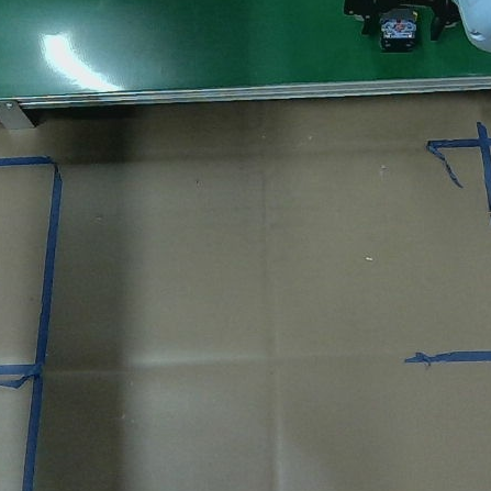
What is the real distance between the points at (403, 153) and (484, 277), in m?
0.16
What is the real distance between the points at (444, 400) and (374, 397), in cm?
7.0
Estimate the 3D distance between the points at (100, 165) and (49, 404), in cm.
26.8
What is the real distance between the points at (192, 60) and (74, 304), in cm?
29.7
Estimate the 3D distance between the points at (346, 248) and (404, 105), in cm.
19.0
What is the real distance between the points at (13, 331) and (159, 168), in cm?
23.5
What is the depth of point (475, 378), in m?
0.77
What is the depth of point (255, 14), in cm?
88.1
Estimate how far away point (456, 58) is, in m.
0.84
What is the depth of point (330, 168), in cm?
87.0
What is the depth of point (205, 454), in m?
0.75
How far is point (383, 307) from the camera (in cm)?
80.4
